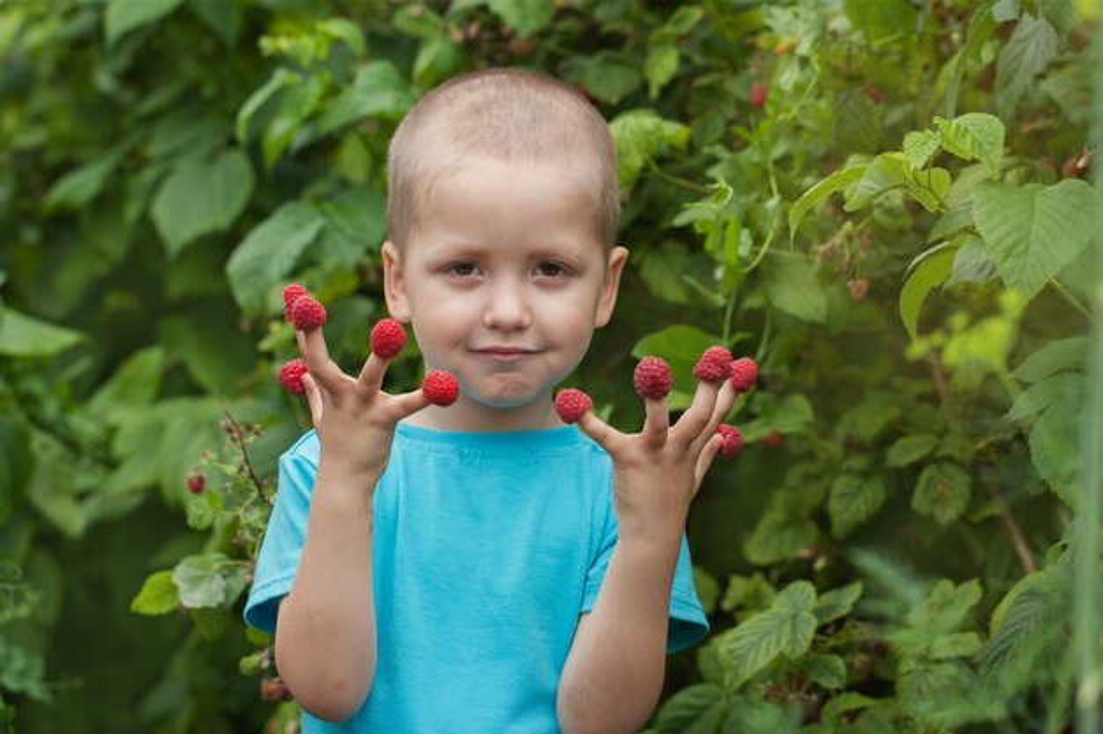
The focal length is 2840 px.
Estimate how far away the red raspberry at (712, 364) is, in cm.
155.2
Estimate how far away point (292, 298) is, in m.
1.534
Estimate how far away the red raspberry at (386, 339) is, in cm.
151.0
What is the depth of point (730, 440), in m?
1.616
